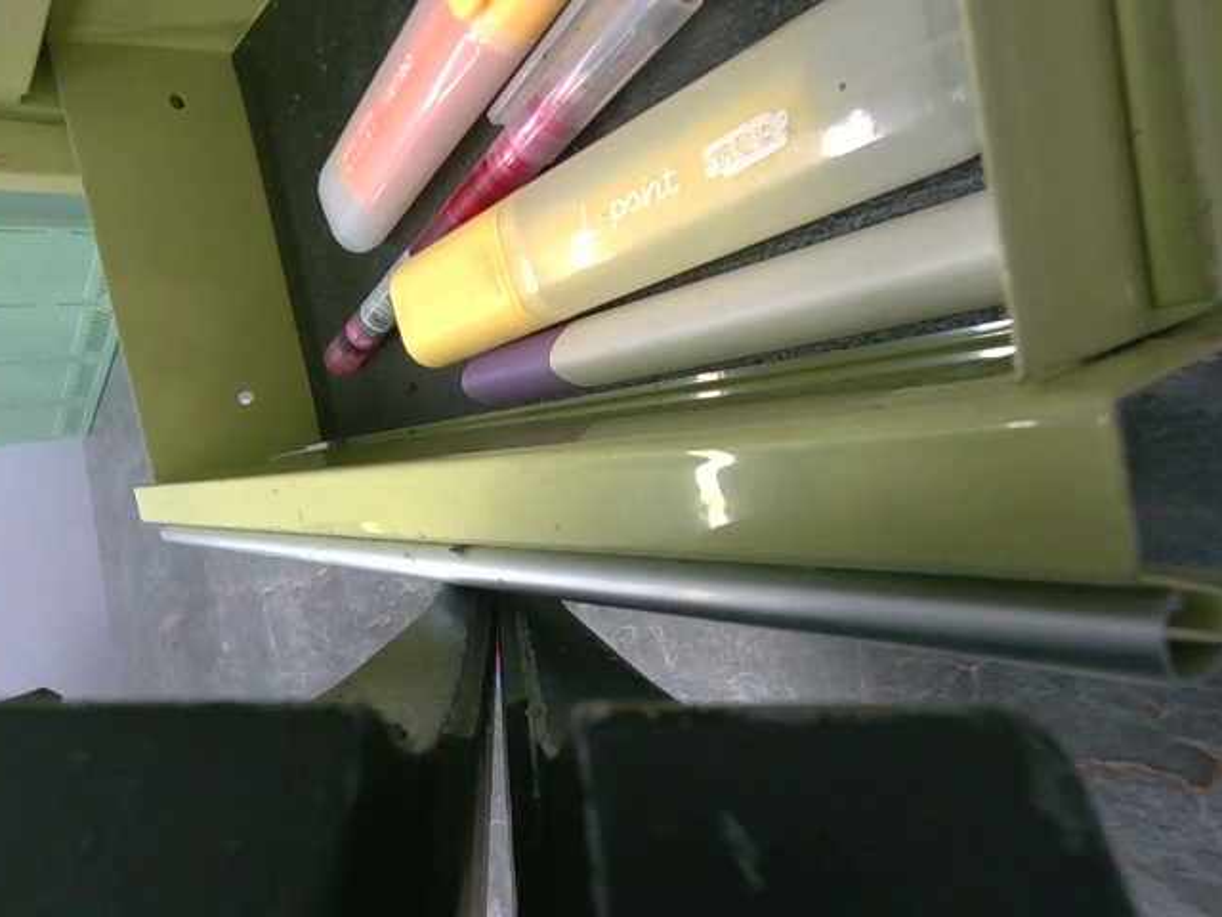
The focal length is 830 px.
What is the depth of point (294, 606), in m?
0.343
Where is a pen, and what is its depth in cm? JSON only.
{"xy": [552, 86], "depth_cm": 13.7}
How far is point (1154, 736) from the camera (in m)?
0.101
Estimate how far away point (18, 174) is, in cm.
22.8
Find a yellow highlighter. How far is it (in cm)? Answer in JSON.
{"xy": [833, 115], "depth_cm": 9.4}
